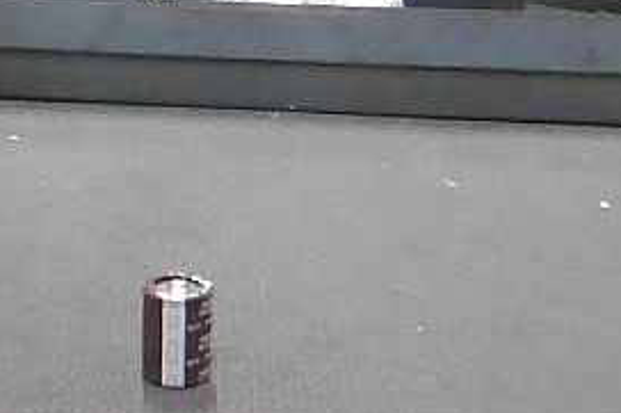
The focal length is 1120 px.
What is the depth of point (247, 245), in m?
0.64
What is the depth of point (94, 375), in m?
0.49
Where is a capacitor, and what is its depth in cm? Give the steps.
Position in the image: (179, 331)
Edge pixels: (176, 274), (176, 389)
Size in the image = 389 - 274 = 115 px
Actual size ≈ 4.9 cm
Distance = focal length · actual size / size in the image = 1120 · 4.9 / 115 = 47.7 cm
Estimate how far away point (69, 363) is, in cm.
49.7
